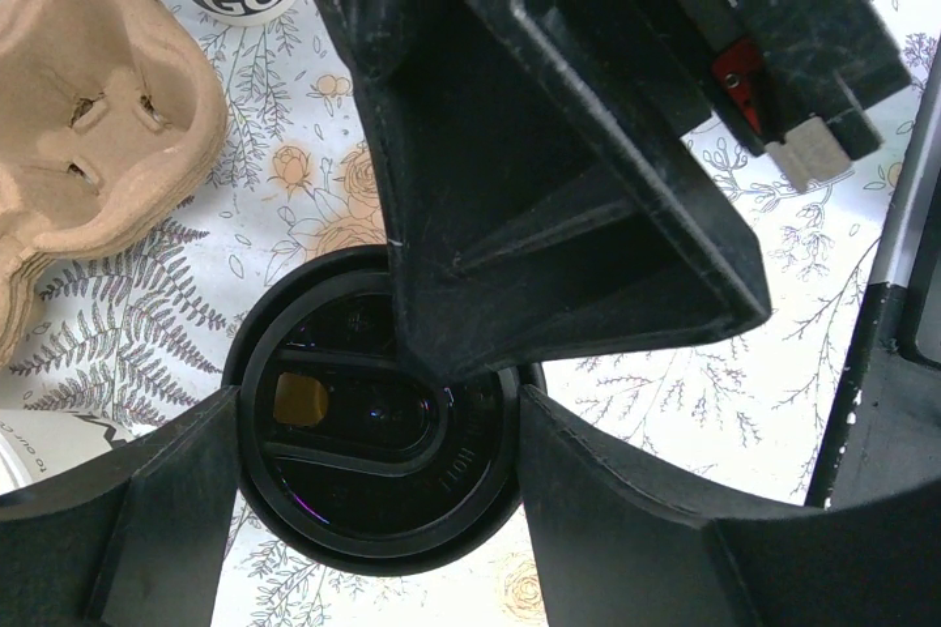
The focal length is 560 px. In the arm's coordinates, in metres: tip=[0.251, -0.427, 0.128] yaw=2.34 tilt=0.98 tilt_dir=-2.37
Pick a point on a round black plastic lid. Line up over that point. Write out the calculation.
Round black plastic lid: pixel (382, 486)
Spot straight below the gripper: (382, 390)
Offset right in the picture: about 0.000 m
Offset up in the picture: about -0.024 m
Picture right, in the arm's axes = (cos(yaw), sin(yaw)) = (cos(2.34), sin(2.34)) = (-0.696, 0.718)
Picture up, in the arm's axes = (-sin(yaw), cos(yaw)) = (-0.718, -0.696)
Move = offset right * picture right + offset up * picture up = 0.000 * (-0.696, 0.718) + (-0.024) * (-0.718, -0.696) = (0.017, 0.017) m
Target = tip + move = (0.251, -0.427) + (0.017, 0.017) = (0.268, -0.410) m
Length of the move = sqrt(0.017^2 + 0.017^2) = 0.024 m
Lined up to begin with (within 0.02 m)? 0.024 >= 0.02, so no
